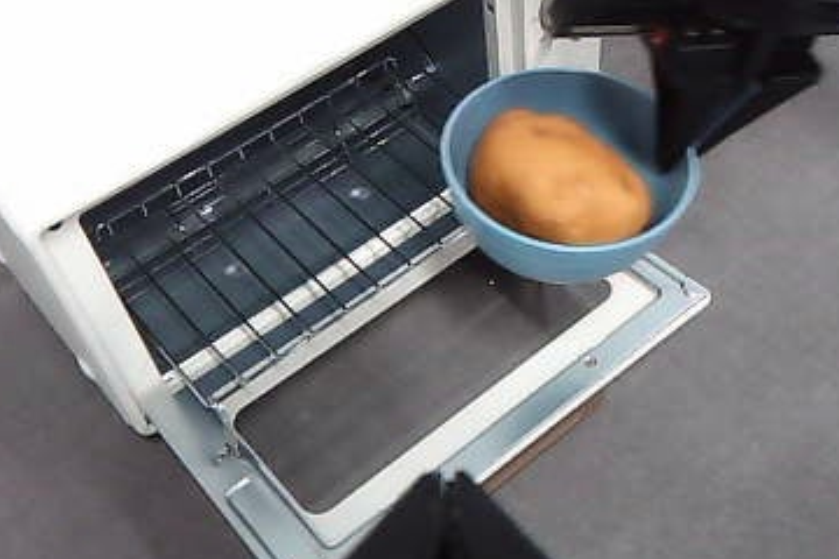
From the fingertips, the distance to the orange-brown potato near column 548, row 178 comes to 415 mm.
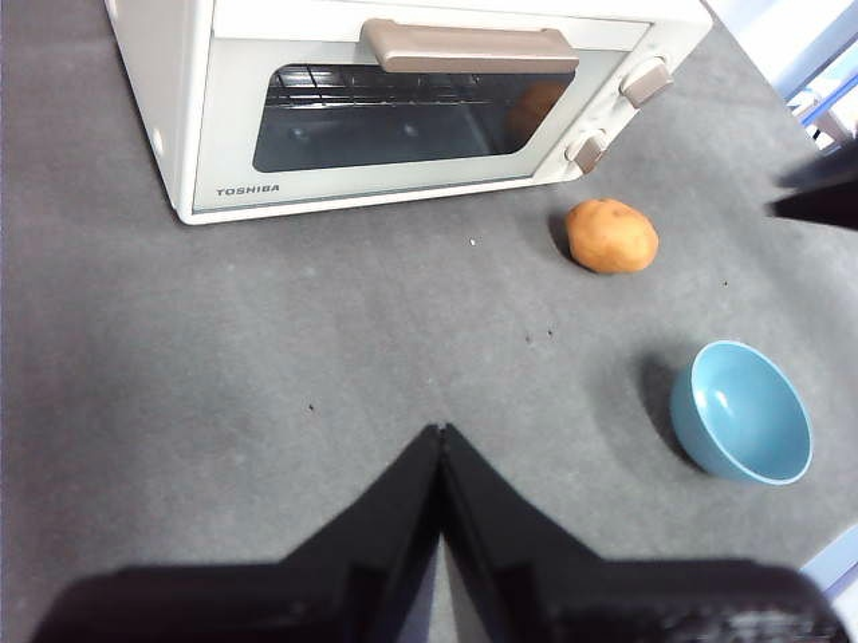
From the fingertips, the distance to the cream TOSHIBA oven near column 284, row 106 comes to 275 mm.
